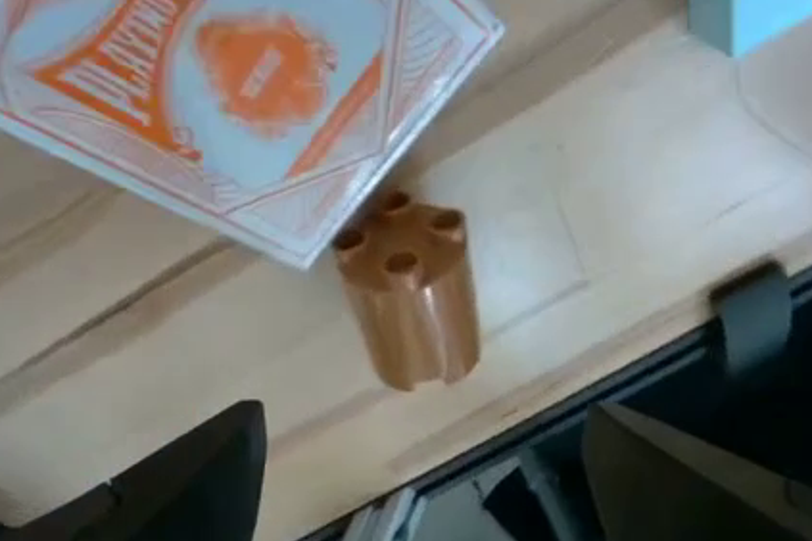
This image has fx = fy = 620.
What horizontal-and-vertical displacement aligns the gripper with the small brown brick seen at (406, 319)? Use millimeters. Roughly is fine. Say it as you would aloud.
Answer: left: three millimetres, then up: six millimetres
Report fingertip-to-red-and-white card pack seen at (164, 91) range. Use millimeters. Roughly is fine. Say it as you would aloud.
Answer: seventy-six millimetres
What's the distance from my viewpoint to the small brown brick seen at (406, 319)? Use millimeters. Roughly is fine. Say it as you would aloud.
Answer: one hundred forty-seven millimetres
